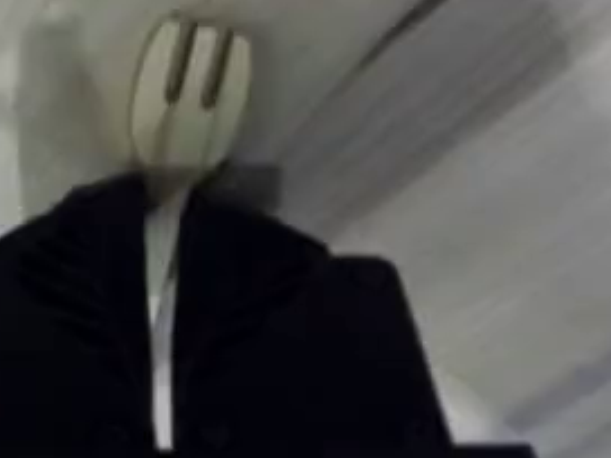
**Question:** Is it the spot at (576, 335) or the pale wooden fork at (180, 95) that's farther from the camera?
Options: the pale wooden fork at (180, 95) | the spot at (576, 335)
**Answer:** the spot at (576, 335)

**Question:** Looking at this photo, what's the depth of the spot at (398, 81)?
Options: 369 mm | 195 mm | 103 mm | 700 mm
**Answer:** 195 mm

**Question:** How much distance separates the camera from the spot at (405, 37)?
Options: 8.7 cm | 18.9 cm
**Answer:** 18.9 cm

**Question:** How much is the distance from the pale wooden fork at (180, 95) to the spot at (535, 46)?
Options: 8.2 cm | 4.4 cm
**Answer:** 8.2 cm

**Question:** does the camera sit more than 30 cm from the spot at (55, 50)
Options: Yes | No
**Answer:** No

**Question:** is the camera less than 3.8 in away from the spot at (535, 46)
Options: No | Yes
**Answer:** No

